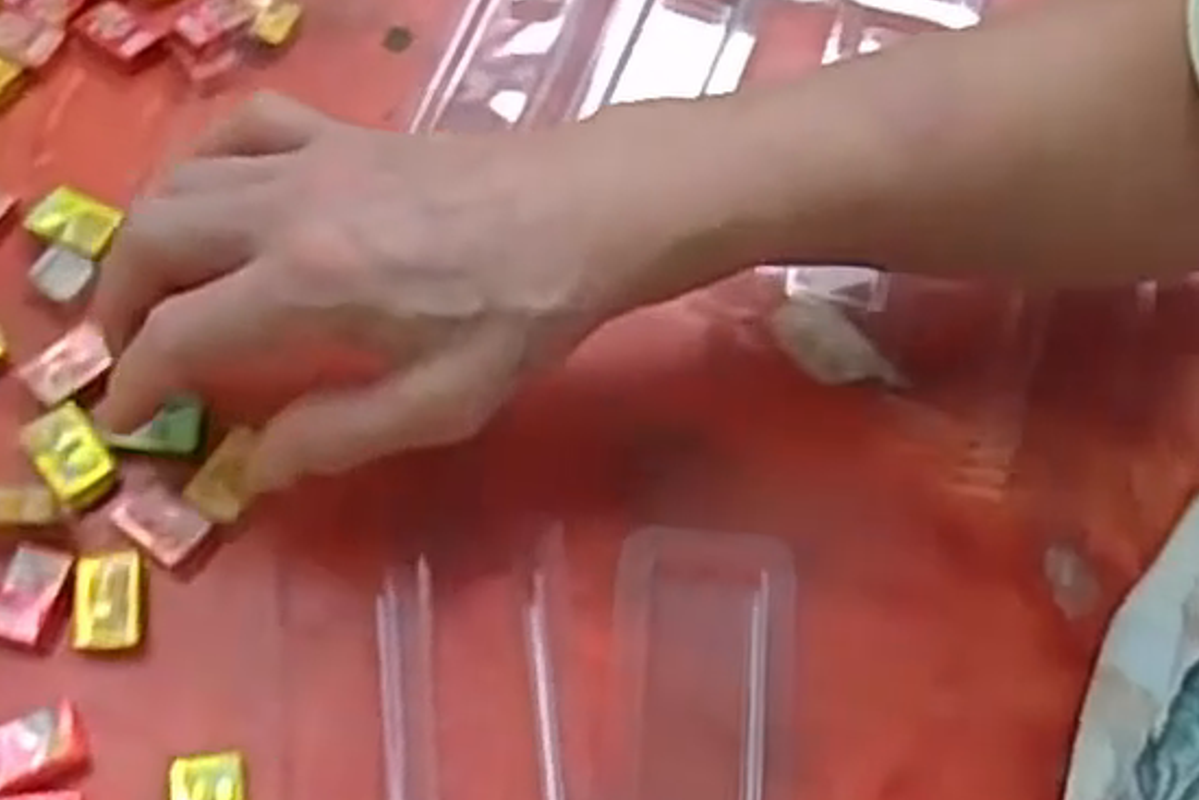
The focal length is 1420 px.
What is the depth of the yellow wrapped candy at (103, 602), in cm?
37.1
